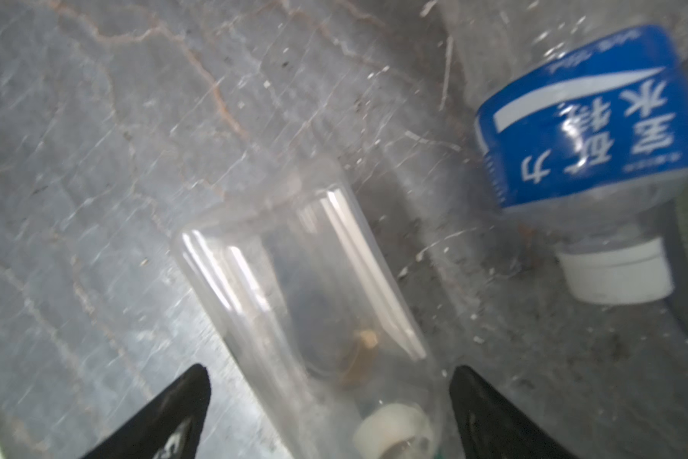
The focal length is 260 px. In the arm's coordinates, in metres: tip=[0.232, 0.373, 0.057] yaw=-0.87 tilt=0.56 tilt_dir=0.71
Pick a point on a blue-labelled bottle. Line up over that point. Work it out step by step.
Blue-labelled bottle: at (588, 129)
Spot straight below the gripper: (329, 335)
Error right in the picture ≈ 0.090 m
Error up in the picture ≈ 0.082 m
Picture right, in the arm's axes = (cos(yaw), sin(yaw)) = (cos(-0.87), sin(-0.87)) = (0.645, -0.764)
Picture up, in the arm's axes = (-sin(yaw), cos(yaw)) = (0.764, 0.645)
Move = error right * picture right + error up * picture up = 0.090 * (0.645, -0.764) + 0.082 * (0.764, 0.645) = (0.121, -0.016) m
Target = tip + move = (0.232, 0.373) + (0.121, -0.016) = (0.353, 0.357) m
Distance to move = sqrt(0.121^2 + (-0.016)^2) = 0.122 m
Lined up before moving (within 0.02 m)? 0.122 >= 0.02, so no
